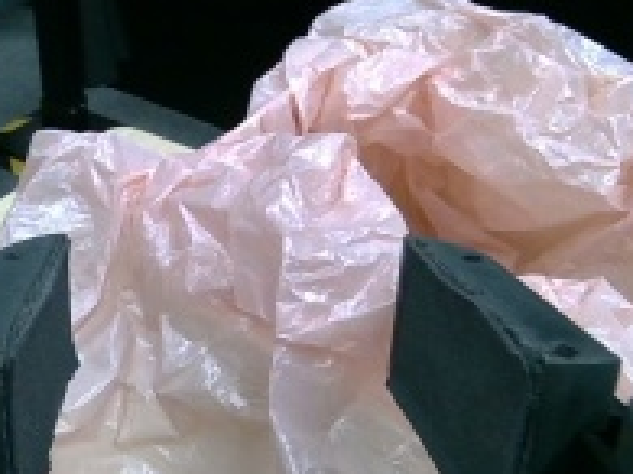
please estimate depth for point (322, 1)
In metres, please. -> 1.387 m
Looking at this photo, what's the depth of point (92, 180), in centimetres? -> 16.3 cm
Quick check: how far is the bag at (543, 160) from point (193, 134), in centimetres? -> 160.6 cm
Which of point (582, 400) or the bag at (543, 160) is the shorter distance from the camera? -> point (582, 400)
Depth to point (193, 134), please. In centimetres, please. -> 176.1 cm
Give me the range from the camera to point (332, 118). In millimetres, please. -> 219 mm
